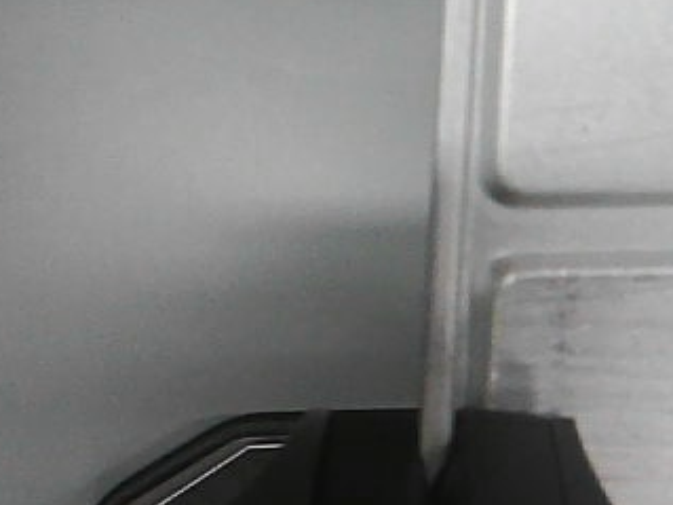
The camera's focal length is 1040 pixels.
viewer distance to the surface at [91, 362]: 100.0 cm
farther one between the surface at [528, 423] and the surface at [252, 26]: the surface at [252, 26]
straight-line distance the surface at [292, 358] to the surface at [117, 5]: 35.9 cm
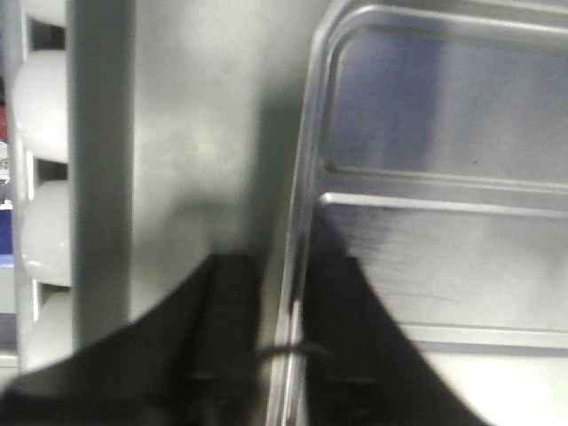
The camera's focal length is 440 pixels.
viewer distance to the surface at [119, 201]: 11.2 cm
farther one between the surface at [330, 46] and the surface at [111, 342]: the surface at [330, 46]
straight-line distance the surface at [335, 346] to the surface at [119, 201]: 6.6 cm
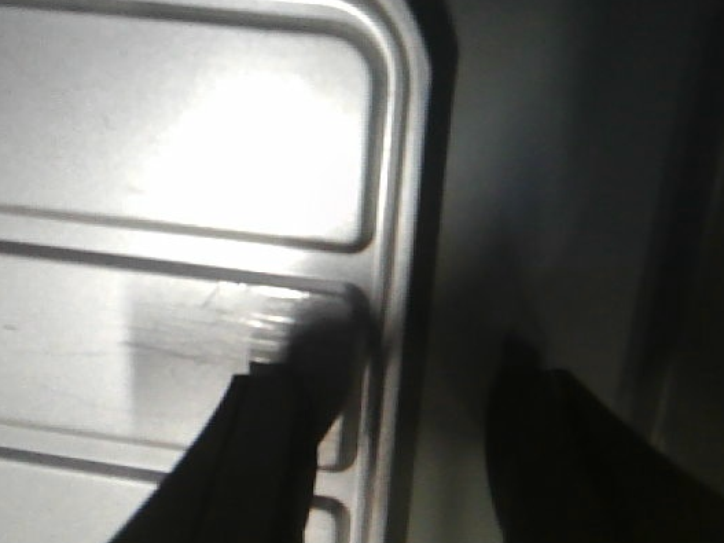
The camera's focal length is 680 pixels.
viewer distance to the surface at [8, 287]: 12.4 cm
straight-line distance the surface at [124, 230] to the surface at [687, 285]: 9.5 cm
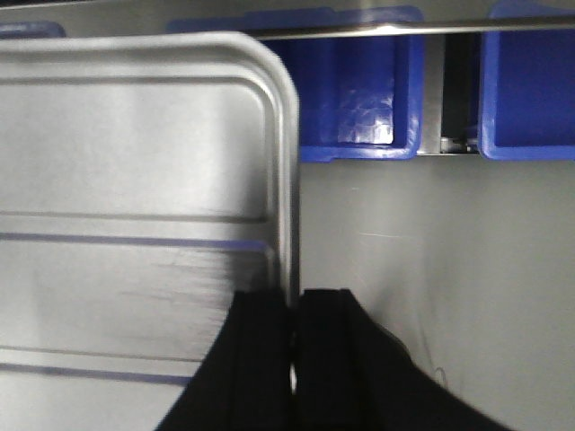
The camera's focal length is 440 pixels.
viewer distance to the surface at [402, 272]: 92.7 cm
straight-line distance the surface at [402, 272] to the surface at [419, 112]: 37.6 cm
